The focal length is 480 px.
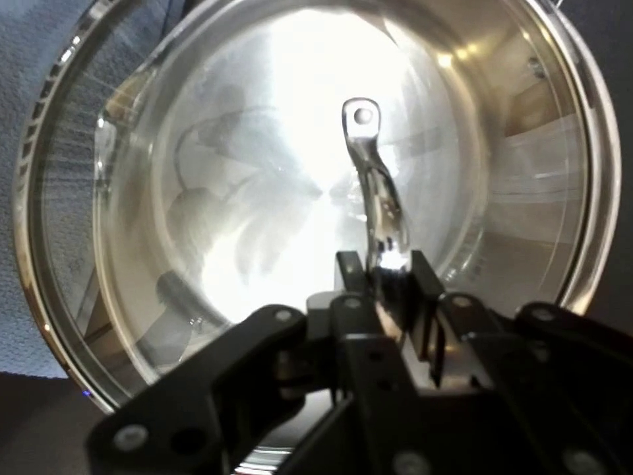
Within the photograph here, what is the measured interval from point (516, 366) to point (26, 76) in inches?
11.30

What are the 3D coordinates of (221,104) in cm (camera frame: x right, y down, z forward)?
(-5.9, -8.2, 29.5)

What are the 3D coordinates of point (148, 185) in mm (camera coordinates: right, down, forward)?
(-103, -32, 291)

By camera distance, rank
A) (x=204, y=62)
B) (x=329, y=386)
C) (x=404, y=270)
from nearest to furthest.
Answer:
(x=329, y=386) < (x=404, y=270) < (x=204, y=62)

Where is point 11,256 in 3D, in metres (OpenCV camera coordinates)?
(-0.189, 0.012, 0.292)

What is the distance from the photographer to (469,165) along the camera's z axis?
33.4 cm

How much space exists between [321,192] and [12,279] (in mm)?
205

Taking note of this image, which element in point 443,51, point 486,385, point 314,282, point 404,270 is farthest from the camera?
point 314,282

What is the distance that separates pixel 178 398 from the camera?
0.091 m

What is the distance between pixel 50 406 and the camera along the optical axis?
1.089 feet

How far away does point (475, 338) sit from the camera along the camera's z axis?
0.346ft

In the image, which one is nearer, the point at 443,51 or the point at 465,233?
the point at 443,51

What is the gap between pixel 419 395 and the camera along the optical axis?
0.088m

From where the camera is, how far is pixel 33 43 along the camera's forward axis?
0.260m

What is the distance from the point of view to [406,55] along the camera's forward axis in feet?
1.020

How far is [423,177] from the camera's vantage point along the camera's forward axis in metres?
0.339

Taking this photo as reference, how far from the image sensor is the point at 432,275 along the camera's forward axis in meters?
0.147

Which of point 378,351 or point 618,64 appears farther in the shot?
point 618,64

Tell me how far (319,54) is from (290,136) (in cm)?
5.3

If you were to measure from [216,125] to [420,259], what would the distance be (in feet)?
0.608

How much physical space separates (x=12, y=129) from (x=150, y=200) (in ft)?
0.282

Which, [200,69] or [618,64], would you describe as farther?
[618,64]

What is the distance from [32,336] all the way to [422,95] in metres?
0.298
